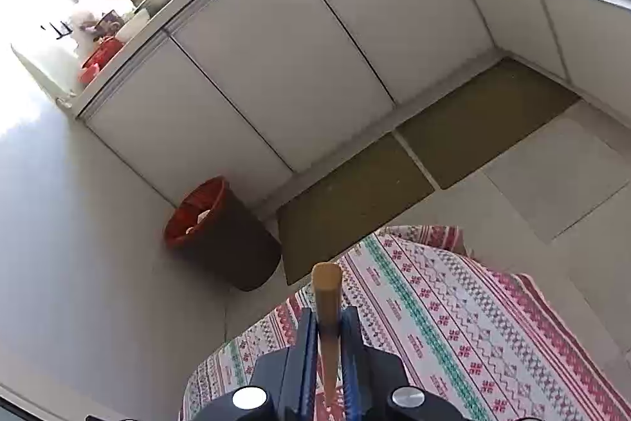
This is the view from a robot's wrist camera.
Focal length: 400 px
Prompt: Ignore everything else; how wide is the dark bin @ (231, 241)?
Response: 221 mm

Prompt: Before I go further, how long is the dark bin @ (231, 241)?
Response: 376 mm

